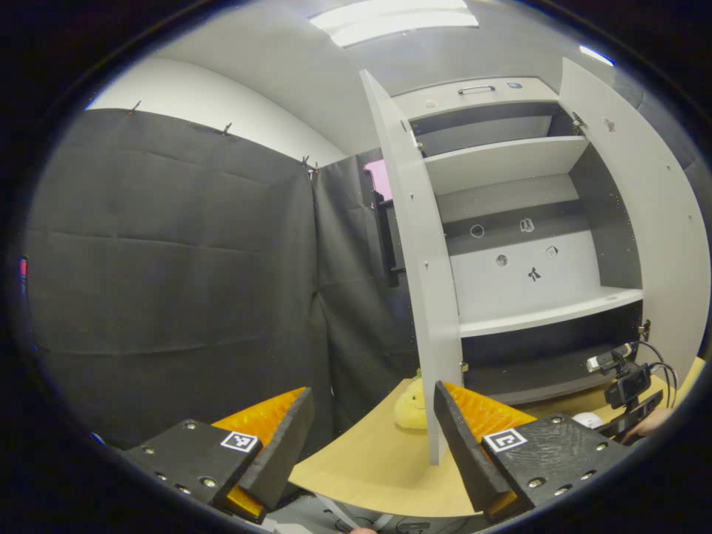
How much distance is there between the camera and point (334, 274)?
1.344 m

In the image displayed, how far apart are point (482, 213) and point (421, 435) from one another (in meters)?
0.857

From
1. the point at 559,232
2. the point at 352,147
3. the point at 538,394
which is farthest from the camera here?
the point at 352,147

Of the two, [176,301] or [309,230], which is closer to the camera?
[176,301]

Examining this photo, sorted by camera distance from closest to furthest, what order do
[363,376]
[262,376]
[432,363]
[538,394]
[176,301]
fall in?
[432,363], [538,394], [176,301], [262,376], [363,376]

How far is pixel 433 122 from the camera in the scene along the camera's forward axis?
1.954ft

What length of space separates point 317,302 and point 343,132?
317.1 centimetres

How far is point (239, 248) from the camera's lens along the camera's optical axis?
102.0 centimetres

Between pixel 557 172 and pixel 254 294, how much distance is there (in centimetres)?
137.2

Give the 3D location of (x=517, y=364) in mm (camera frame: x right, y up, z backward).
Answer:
(517, -360, -575)

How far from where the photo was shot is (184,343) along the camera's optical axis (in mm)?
701

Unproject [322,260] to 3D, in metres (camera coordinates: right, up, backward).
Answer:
(-0.202, 0.043, -1.403)

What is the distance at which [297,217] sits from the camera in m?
1.387

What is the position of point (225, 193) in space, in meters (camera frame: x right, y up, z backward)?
(-0.657, 0.416, -1.003)

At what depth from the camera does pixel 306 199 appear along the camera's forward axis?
1.503 meters

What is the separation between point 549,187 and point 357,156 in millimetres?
1217

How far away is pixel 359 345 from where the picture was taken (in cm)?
121.3

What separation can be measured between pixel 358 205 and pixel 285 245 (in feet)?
1.652

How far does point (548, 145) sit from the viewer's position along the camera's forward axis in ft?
1.337

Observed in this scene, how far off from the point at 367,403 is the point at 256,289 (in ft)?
3.053

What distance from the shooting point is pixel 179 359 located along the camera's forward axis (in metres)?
0.660

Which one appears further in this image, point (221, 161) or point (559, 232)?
point (221, 161)
